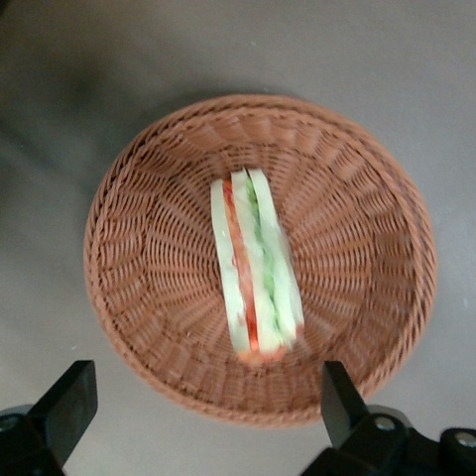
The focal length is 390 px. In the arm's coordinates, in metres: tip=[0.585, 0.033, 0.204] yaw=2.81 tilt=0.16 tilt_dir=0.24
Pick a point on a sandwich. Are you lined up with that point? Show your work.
Sandwich: at (255, 267)
Spot straight below the gripper: (244, 276)
Gap right in the image ≈ 0.007 m
Gap up in the image ≈ 0.004 m
Image right, in the arm's axes = (cos(yaw), sin(yaw)) = (cos(2.81), sin(2.81)) = (-0.946, 0.326)
Image up, in the arm's axes = (-sin(yaw), cos(yaw)) = (-0.326, -0.946)
Move = gap right × image right + gap up × image up = 0.007 × (-0.946, 0.326) + 0.004 × (-0.326, -0.946) = (-0.008, -0.002) m
New position = tip + move = (0.585, 0.033) + (-0.008, -0.002) = (0.577, 0.031) m
Distance to move = √((-0.008)² + (-0.002)²) = 0.008 m
Lined up (within 0.02 m)? 0.008 < 0.02, so yes
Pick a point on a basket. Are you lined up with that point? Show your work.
Basket: at (140, 297)
Spot straight below the gripper: (244, 276)
Gap right in the image ≈ -0.114 m
Gap up in the image ≈ -0.055 m
Image right, in the arm's axes = (cos(yaw), sin(yaw)) = (cos(2.81), sin(2.81)) = (-0.946, 0.326)
Image up, in the arm's axes = (-sin(yaw), cos(yaw)) = (-0.326, -0.946)
Move = gap right × image right + gap up × image up = -0.114 × (-0.946, 0.326) + (-0.055) × (-0.326, -0.946) = (0.126, 0.015) m
New position = tip + move = (0.585, 0.033) + (0.126, 0.015) = (0.711, 0.048) m
Distance to move = √(0.126² + 0.015²) = 0.127 m
Lined up (within 0.02 m)? 0.127 ≥ 0.02, so no
